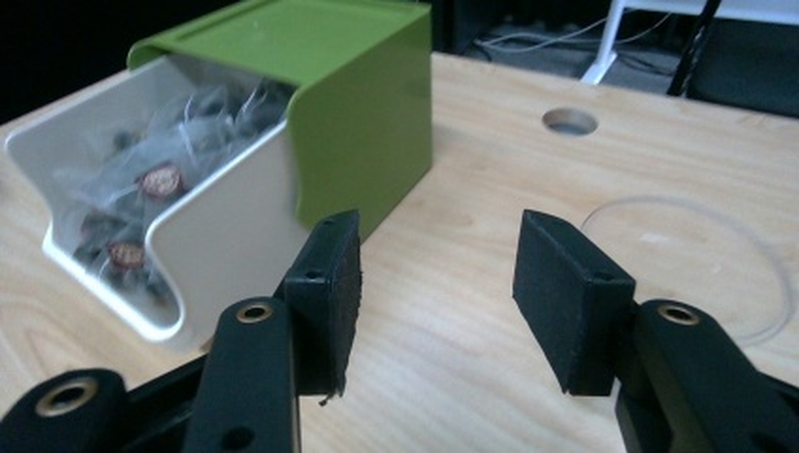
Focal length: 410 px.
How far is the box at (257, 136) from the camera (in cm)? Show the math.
True span ≈ 25.8 cm
Opposite edges: (61, 263), (428, 26)
Span in pixels = √((428 - 61)² + (263 - 26)²) = 437 px
Depth = focal length · true span / span in pixels = 410 · 25.8 / 437 = 24.2 cm
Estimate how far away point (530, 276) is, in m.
0.096
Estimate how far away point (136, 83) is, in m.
0.253
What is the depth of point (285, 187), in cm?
21.2
